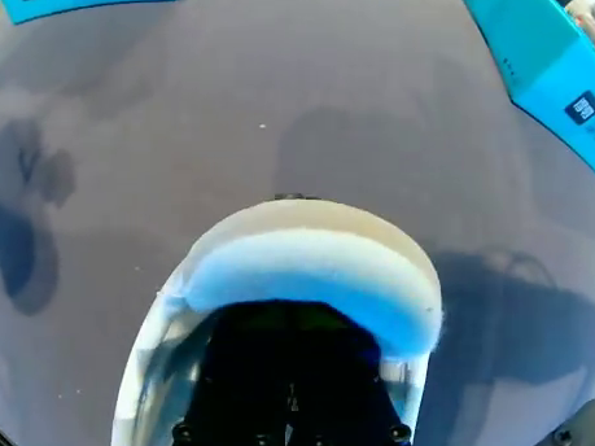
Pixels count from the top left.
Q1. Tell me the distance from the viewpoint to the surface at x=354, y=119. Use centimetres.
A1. 18

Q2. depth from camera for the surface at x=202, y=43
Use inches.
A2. 7

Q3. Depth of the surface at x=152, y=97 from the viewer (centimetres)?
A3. 16

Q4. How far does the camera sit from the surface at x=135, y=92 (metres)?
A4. 0.16

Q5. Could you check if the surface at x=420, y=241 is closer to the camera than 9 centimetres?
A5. No.

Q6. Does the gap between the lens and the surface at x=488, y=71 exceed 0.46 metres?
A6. No.

